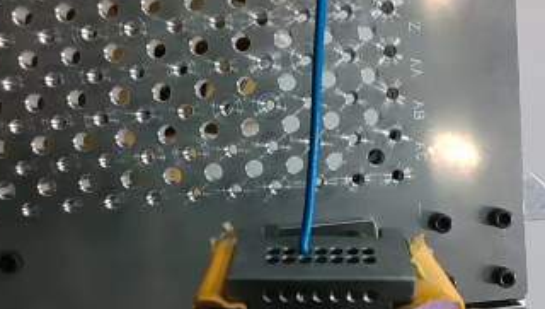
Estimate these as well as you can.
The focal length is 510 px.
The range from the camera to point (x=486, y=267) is 249 millimeters.
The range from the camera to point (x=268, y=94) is 250 millimeters.
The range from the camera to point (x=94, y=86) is 253 millimeters.
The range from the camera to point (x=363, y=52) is 247 millimeters.
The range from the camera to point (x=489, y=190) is 247 millimeters.
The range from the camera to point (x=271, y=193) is 252 millimeters.
